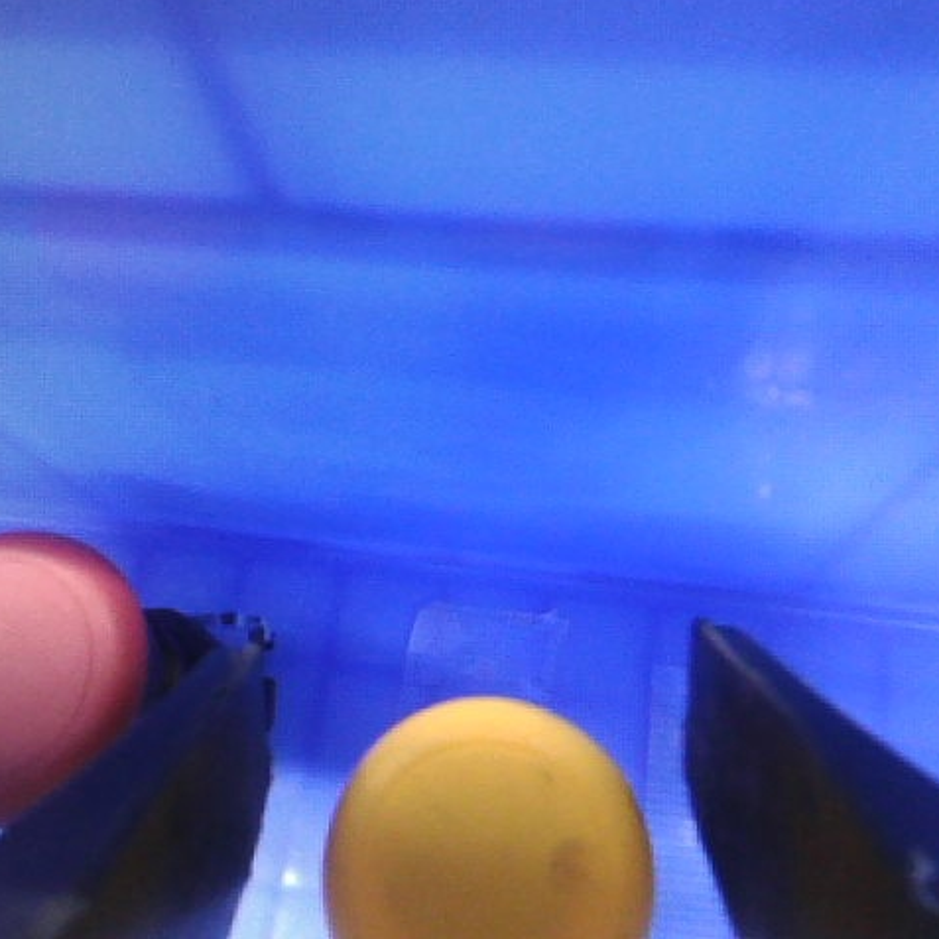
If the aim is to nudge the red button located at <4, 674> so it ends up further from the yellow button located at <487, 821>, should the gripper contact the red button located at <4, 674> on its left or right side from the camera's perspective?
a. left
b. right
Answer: b.
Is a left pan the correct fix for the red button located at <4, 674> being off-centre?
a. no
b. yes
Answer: b.
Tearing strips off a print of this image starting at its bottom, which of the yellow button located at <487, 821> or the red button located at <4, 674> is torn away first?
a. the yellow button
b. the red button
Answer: a.
